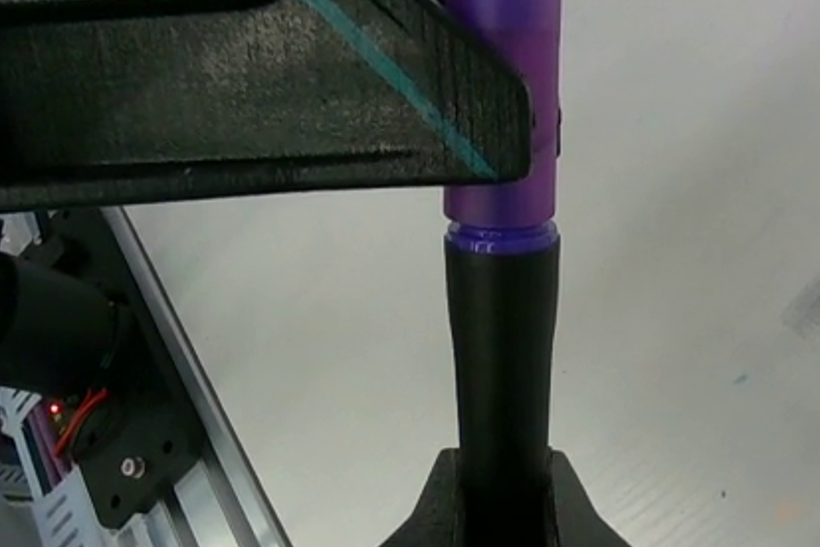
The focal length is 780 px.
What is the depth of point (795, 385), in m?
0.25
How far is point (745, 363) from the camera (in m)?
0.26
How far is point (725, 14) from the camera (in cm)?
29.8
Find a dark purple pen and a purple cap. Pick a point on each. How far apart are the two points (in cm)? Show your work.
Dark purple pen: pixel (504, 234), depth: about 10.5 cm
Purple cap: pixel (515, 14), depth: about 9.3 cm
Gap across the image: about 2.5 cm
Depth gap = 10.5 - 9.3 = 1.2 cm
Total distance = sqrt(gap across the image^2 + depth gap^2) = sqrt(2.5^2 + 1.2^2) = 2.8 cm
